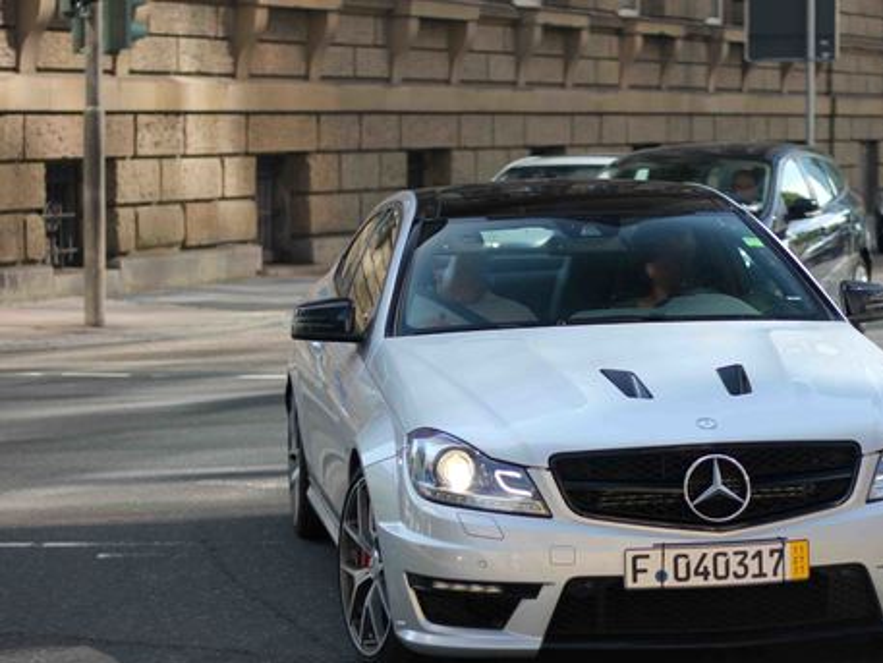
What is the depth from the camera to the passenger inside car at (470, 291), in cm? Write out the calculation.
Opposite edges: (404, 320), (533, 311)
Actual span parallel to the image plane: about 40.3 cm
Span in the image = sqrt((533 - 404)^2 + (320 - 311)^2) = 129 px
Focal length: about 2660 px
Distance = focal length * actual span / span in the image = 2660 * 40.3 / 129 = 831.0 cm
